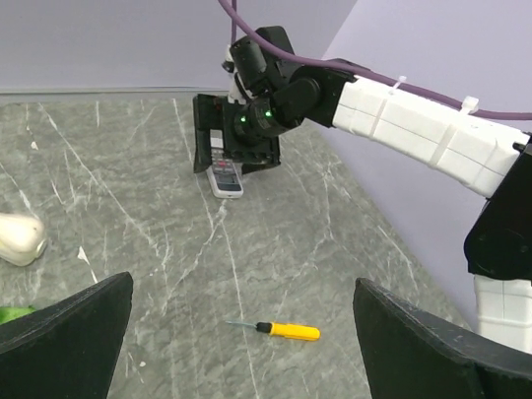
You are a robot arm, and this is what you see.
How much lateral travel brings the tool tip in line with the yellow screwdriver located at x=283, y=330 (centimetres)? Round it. 4 cm right to line up with the yellow screwdriver located at x=283, y=330.
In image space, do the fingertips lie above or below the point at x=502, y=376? In the image, the fingertips are above the point at x=502, y=376.
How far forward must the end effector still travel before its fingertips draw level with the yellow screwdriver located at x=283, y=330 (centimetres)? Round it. Something like 17 cm.
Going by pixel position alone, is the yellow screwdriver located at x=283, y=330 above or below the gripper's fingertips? In the 2D image, the yellow screwdriver located at x=283, y=330 is below the gripper's fingertips.
